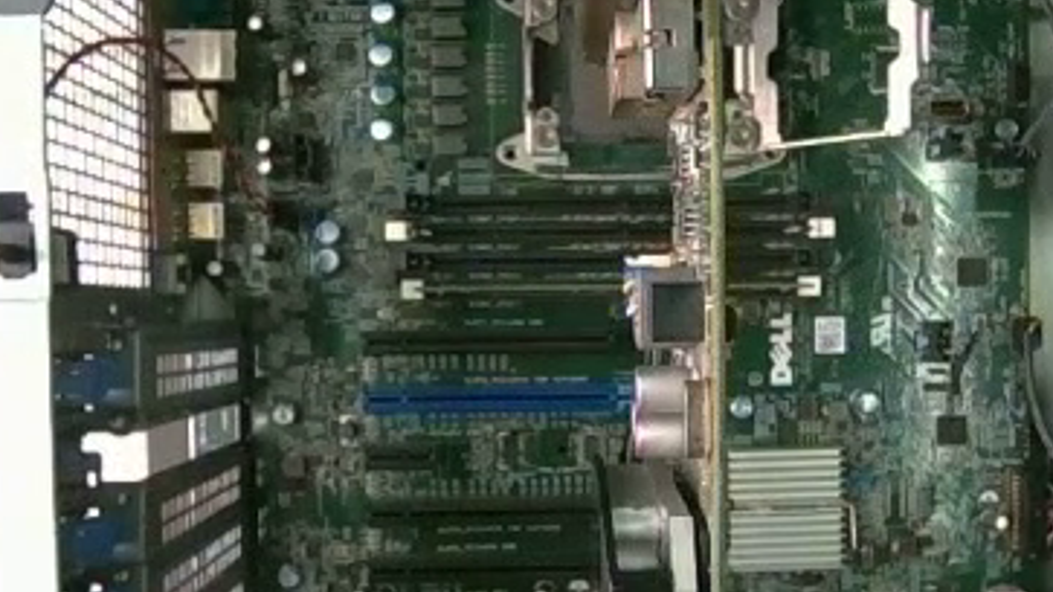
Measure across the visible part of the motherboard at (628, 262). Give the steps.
Actual size ≈ 29.1 cm
Edges: (228, 287), (1024, 238)
Size in pixels = sqrt((1024 - 228)^2 + (287 - 238)^2) = 798 px
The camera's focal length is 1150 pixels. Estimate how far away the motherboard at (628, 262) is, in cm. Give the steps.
Depth = focal length * actual size / size in pixels = 1150 * 29.1 / 798 = 41.9 cm
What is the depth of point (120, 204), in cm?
34.0
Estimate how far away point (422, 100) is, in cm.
40.8
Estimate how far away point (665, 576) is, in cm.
14.0
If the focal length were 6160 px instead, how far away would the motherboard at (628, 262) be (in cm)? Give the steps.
Depth = focal length * actual size / size in pixels = 6160 * 29.1 / 798 = 224.6 cm
